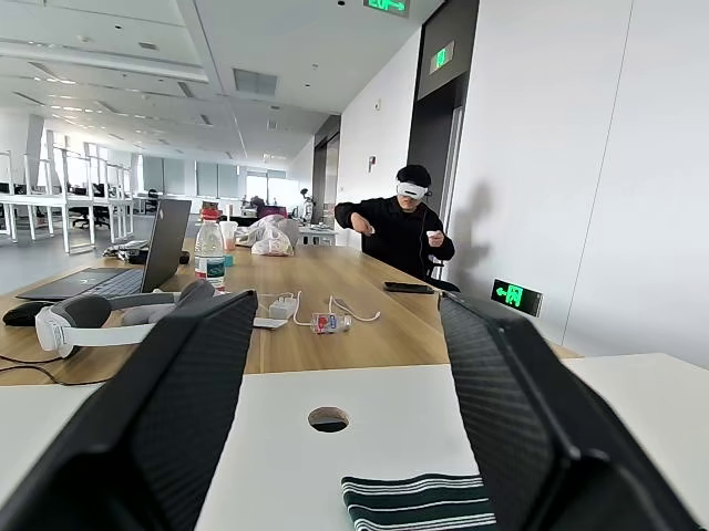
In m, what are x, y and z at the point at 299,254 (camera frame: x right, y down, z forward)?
(-0.261, -0.130, 1.505)

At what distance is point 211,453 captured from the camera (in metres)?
0.07

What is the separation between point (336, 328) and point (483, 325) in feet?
1.98

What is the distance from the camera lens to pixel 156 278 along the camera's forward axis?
31.70 inches

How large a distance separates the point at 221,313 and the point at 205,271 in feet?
2.29

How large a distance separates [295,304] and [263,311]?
7.1 cm

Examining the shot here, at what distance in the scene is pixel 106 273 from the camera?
2.980 feet

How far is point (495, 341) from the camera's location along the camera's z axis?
0.221 ft

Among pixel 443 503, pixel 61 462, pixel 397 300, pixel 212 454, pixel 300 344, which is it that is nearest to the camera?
pixel 61 462

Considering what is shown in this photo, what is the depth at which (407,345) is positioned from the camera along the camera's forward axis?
0.63 metres

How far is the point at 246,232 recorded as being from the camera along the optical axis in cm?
156.1

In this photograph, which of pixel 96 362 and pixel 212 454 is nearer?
pixel 212 454

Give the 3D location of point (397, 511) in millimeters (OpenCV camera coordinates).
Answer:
(32, 187, 276)

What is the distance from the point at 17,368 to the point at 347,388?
0.43 metres

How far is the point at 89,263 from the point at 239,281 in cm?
47.4

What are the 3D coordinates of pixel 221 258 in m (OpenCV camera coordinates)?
(-0.299, -0.056, 0.733)

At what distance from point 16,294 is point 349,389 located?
2.481ft

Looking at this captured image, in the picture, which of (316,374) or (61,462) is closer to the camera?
(61,462)

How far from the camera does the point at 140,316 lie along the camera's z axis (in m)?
0.56

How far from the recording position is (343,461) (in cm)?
33.2

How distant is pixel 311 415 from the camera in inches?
15.65

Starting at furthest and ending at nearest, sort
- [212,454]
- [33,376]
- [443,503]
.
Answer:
[33,376] > [443,503] > [212,454]

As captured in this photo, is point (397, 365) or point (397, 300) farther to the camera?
point (397, 300)
